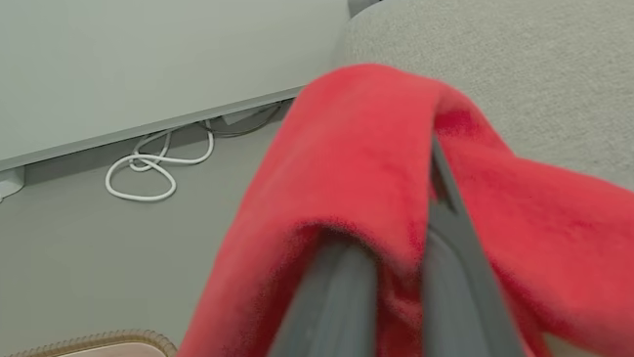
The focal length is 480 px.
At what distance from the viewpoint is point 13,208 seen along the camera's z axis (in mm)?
934

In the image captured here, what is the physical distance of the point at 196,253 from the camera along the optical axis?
30.55 inches

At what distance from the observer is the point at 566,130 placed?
0.933ft

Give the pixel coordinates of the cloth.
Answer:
[368, 149]

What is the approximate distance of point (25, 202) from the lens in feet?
3.077

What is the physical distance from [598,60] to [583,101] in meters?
0.053

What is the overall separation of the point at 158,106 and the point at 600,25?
727 mm

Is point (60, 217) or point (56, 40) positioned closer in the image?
point (56, 40)

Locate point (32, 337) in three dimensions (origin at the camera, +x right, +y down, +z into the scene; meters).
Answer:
(-0.376, 0.209, 0.730)

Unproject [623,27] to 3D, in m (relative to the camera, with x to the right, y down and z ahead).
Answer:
(0.248, -0.120, 0.341)

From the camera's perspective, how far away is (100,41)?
30.65 inches

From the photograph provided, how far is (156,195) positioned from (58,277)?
182mm

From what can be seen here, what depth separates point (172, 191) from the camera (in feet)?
2.897

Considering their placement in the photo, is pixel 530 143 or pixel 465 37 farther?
pixel 465 37

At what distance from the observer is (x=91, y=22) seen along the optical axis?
0.757 metres

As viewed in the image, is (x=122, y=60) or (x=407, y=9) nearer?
(x=407, y=9)

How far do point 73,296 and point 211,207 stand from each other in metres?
0.221

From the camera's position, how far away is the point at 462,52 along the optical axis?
1.225 feet
